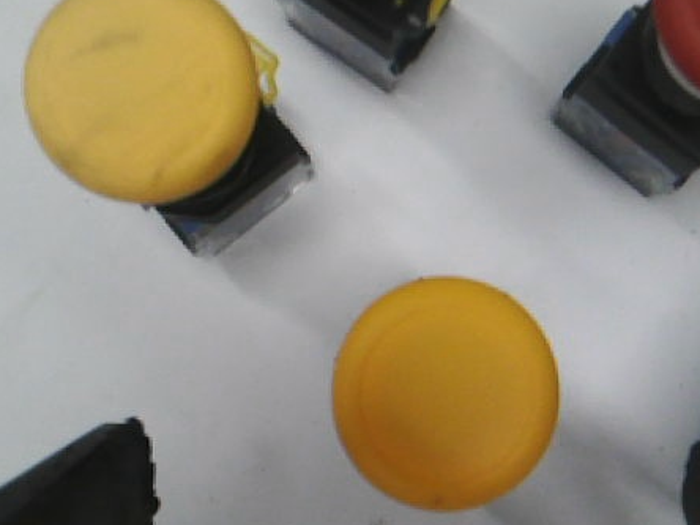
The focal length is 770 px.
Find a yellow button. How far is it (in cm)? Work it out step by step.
Location: (445, 388)
Edge pixels: (446, 278), (446, 510)
Size in the image = 510 - 278 = 232 px
Real size ≈ 3.8 cm
Depth = focal length · real size / size in the image = 770 · 3.8 / 232 = 12.6 cm
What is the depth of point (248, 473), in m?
0.196
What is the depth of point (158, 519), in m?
0.194
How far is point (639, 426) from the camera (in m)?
0.201
